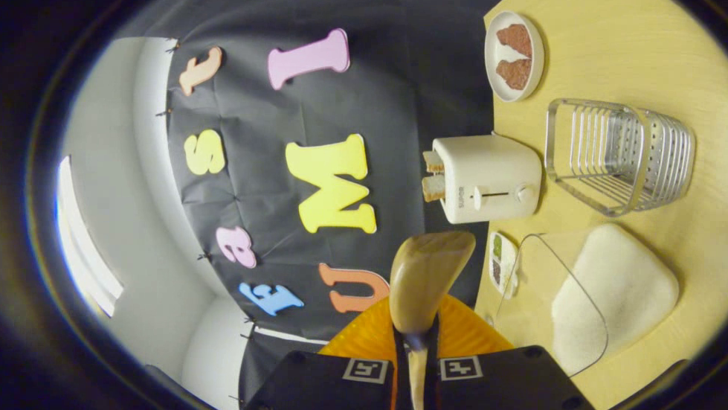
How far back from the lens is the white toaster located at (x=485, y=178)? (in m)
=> Roughly 0.316m
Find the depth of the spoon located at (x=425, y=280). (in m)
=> Roughly 0.093m
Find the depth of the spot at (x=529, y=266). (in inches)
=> Roughly 14.8in
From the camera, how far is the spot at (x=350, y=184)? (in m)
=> Roughly 0.776m
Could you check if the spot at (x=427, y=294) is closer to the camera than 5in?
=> Yep
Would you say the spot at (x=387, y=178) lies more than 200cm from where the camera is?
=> Nope
